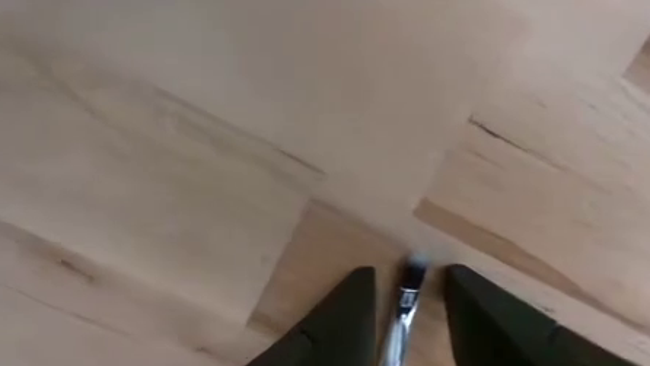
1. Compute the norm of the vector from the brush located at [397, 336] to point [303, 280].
1.0 in
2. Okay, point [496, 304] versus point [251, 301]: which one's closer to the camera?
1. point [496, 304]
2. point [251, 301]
1
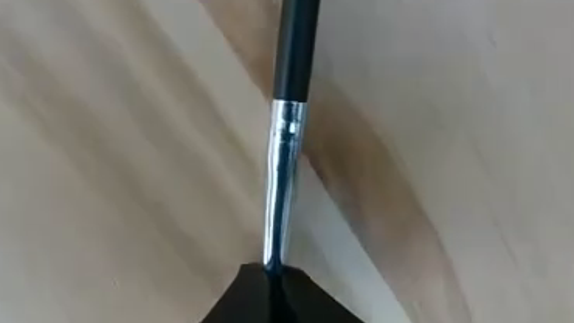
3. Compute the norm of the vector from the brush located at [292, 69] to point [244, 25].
0.5 in
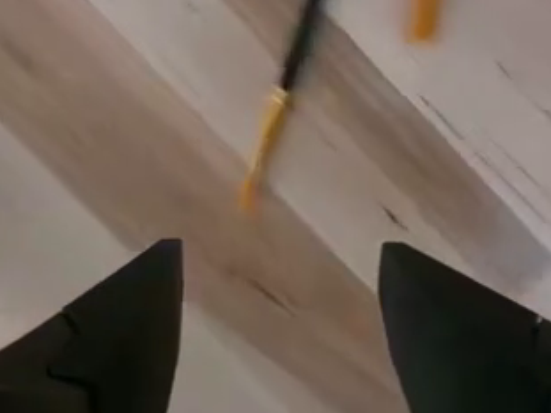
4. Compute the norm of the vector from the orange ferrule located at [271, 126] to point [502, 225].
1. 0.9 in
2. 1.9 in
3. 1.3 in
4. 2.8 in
4
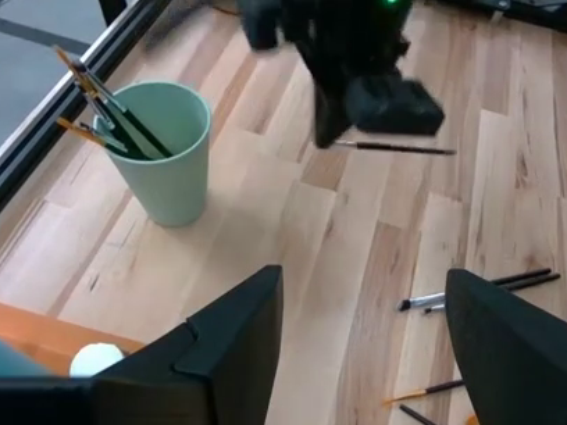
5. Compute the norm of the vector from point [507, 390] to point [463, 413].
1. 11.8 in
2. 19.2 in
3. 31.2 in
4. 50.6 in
1
